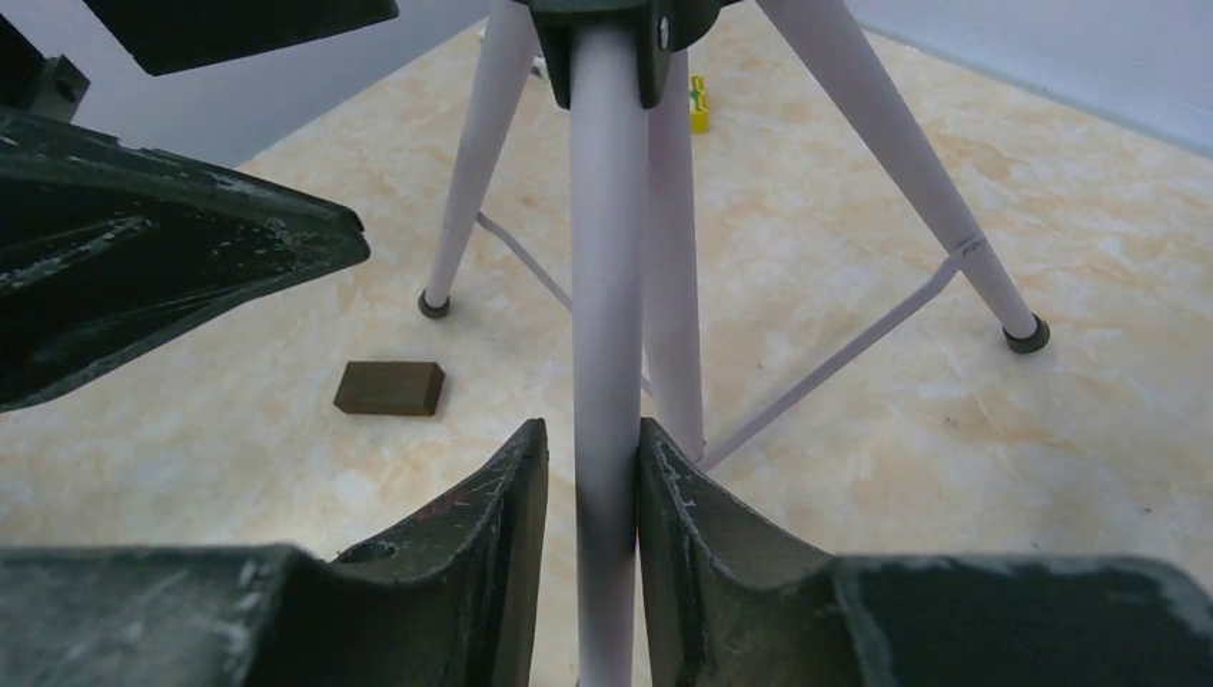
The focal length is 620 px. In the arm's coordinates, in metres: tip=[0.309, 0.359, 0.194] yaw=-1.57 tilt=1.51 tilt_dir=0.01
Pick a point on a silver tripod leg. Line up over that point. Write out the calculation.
Silver tripod leg: pixel (604, 258)
Going straight down, the gripper lands at: (648, 615)
Offset right in the image ≈ 0.011 m, after correcting for the viewing angle (in raw pixels, the point is left of the landing spot)
Offset up in the image ≈ 0.003 m
Image right, in the arm's axes = (cos(yaw), sin(yaw)) = (cos(-1.57), sin(-1.57)) = (0.001, -1.000)
Image up, in the arm's axes = (-sin(yaw), cos(yaw)) = (1.000, 0.001)
Move = offset right × image right + offset up × image up = 0.011 × (0.001, -1.000) + 0.003 × (1.000, 0.001) = (0.003, -0.011) m
Target = tip + move = (0.309, 0.359) + (0.003, -0.011) = (0.312, 0.348) m
Length of the move = √(0.003² + (-0.011)²) = 0.011 m
Lined up before the move (within 0.02 m)? 0.011 < 0.02, so yes
